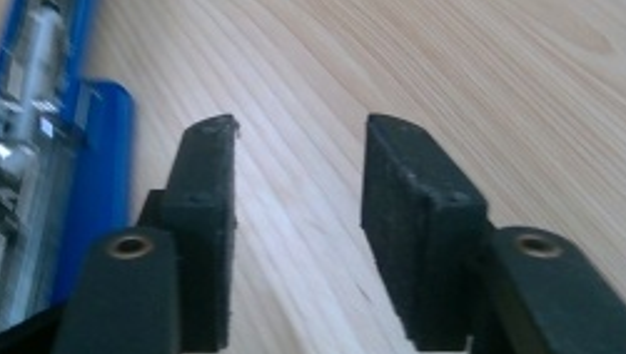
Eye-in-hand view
Q: what depth is the surface at 155,305 at
A: roughly 6.1 centimetres
Q: what depth is the surface at 228,53 at
A: roughly 20.4 centimetres
Q: what depth is the surface at 143,305 at
A: roughly 6.1 centimetres
Q: what depth is the surface at 325,120 at
A: roughly 19.4 centimetres
Q: what depth is the surface at 86,18 at
A: roughly 16.7 centimetres
